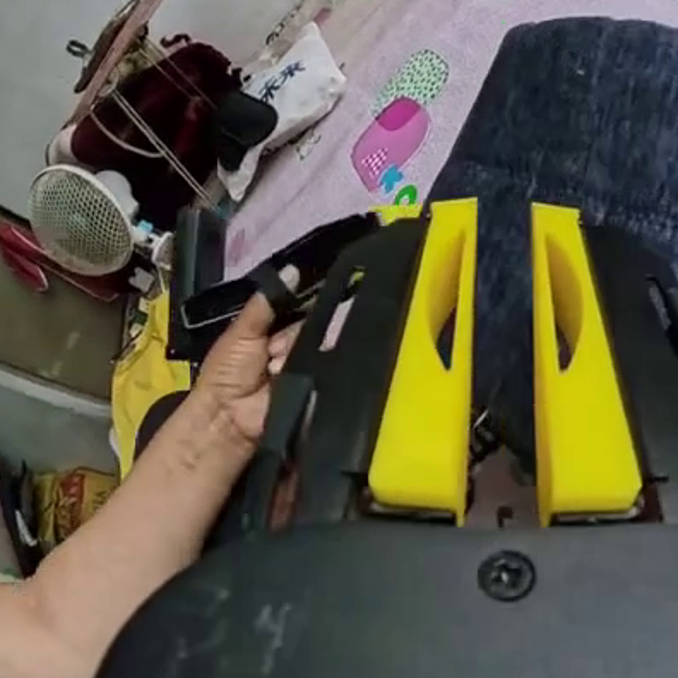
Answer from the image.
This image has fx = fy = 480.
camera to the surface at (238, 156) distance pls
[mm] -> 1127mm
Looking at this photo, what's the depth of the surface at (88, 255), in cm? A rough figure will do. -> 130cm
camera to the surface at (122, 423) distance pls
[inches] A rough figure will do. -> 51in
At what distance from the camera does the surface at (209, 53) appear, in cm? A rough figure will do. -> 157cm
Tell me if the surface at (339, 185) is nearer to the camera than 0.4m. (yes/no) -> no
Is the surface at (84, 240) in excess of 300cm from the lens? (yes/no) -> no
